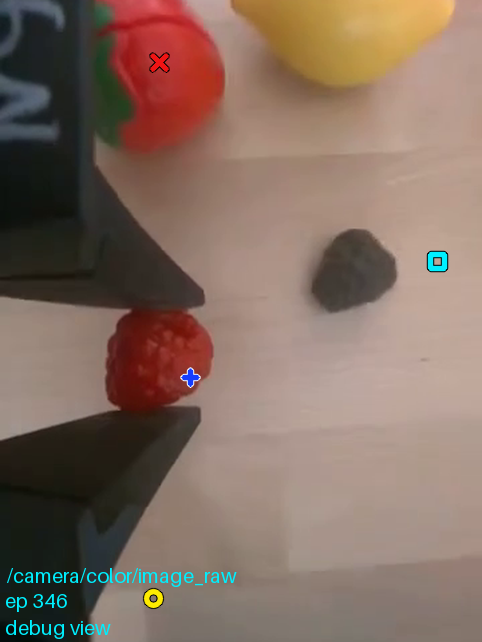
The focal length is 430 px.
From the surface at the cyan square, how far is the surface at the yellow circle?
152 millimeters.
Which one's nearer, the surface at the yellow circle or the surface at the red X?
The surface at the red X.
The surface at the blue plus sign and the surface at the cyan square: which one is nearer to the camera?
The surface at the blue plus sign.
